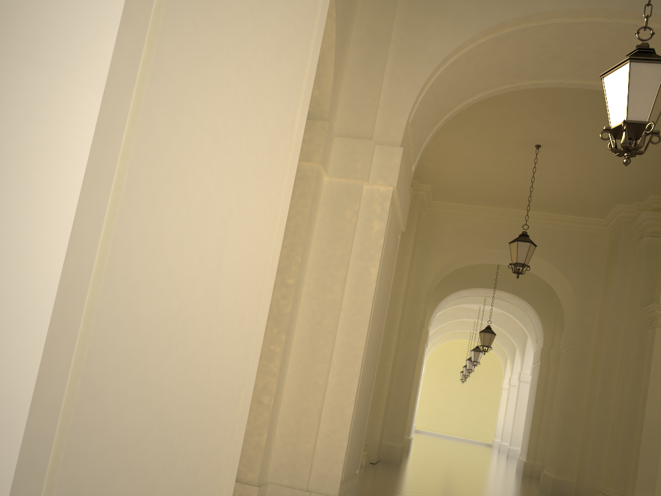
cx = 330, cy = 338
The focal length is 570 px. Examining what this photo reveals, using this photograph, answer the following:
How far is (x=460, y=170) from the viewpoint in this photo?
12.2m

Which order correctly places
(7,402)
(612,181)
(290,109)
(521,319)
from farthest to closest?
1. (521,319)
2. (612,181)
3. (290,109)
4. (7,402)

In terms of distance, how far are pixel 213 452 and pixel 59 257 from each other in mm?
1181

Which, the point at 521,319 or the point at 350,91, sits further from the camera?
the point at 521,319

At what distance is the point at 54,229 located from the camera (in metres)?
1.23

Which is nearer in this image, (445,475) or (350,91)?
(350,91)

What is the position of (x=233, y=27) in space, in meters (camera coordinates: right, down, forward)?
(-0.31, -1.00, 1.81)

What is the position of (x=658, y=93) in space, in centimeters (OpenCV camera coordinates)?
(217, -162, 375)

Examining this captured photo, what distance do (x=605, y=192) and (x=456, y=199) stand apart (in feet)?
11.0

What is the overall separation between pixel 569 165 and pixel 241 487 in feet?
30.5

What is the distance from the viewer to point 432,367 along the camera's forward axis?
4015 cm

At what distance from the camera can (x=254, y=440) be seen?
5.31 m

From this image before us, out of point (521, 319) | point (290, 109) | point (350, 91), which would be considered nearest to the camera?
point (290, 109)

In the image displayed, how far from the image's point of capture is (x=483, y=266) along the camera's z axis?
60.4 ft

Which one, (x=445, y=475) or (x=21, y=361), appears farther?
(x=445, y=475)

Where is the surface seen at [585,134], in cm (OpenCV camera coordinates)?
(443, -354, 980)

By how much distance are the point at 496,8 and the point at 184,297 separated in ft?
18.5

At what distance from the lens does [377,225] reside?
5.77m

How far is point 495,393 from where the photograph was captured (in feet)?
128

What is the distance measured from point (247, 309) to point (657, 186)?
11.6m

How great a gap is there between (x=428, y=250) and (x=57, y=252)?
13.5 metres

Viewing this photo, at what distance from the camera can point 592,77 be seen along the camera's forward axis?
669 cm

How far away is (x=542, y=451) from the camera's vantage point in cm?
1724
